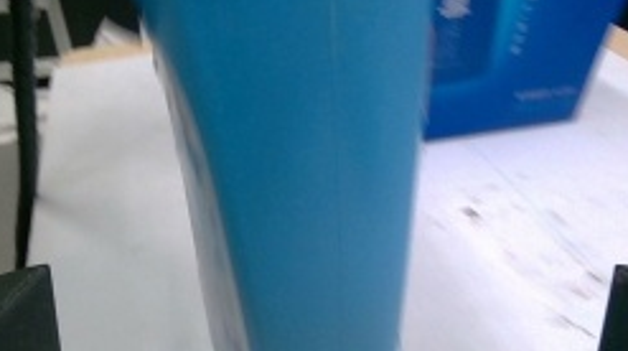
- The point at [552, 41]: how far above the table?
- 66 millimetres
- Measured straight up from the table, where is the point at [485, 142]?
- 0 millimetres
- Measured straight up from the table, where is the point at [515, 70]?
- 48 millimetres
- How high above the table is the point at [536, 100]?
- 23 millimetres
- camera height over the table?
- 205 millimetres
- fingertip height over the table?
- 126 millimetres
